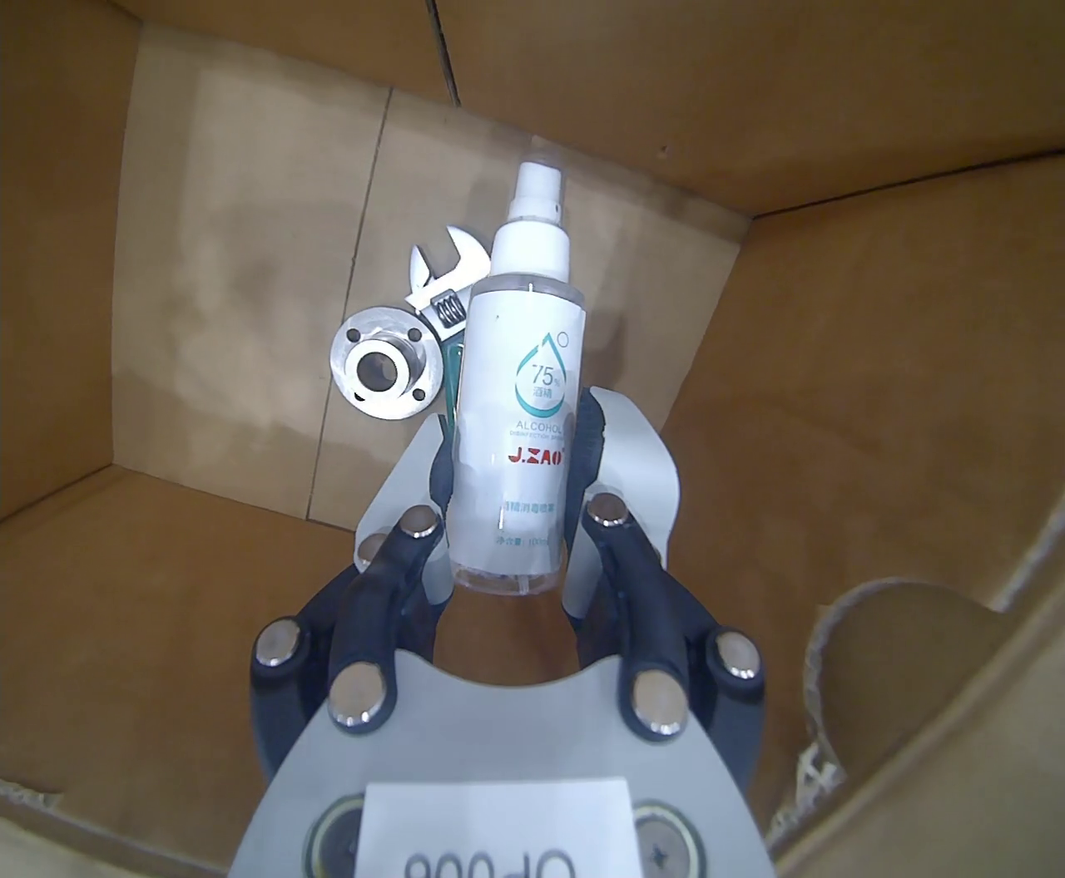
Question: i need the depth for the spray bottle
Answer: 11.1 centimeters

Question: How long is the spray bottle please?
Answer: 12.9 centimeters

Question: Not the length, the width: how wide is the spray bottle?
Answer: 3.5 centimeters

